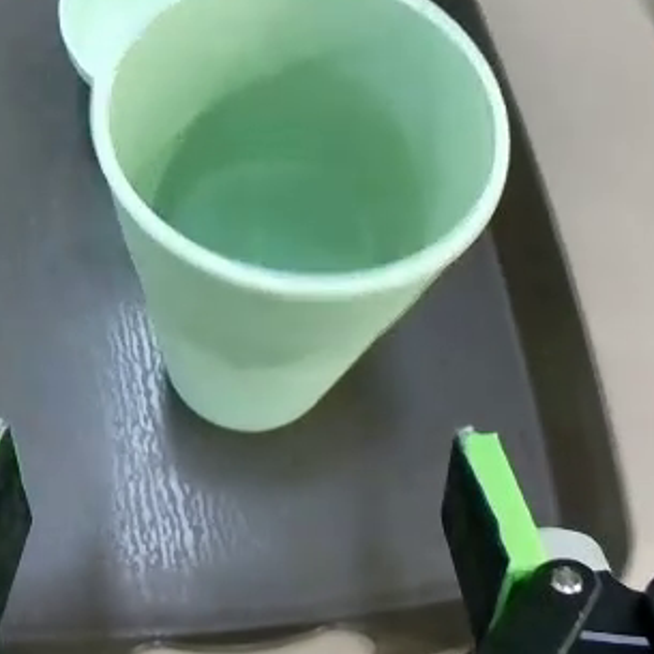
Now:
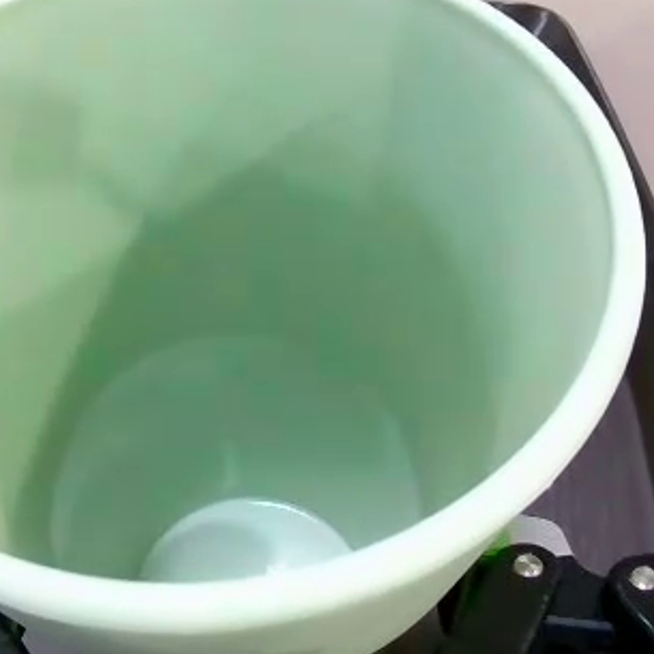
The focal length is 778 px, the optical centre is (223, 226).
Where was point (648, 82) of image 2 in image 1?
out of view
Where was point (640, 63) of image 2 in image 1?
out of view
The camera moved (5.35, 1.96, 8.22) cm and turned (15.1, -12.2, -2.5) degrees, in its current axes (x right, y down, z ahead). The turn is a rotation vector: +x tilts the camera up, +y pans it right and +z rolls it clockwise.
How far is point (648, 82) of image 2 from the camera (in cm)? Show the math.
Match in image 1: out of view, so can't triangulate
Estimated depth ≈ 32.4 cm
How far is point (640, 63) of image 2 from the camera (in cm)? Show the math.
Match in image 1: out of view, so can't triangulate
Estimated depth ≈ 33.3 cm
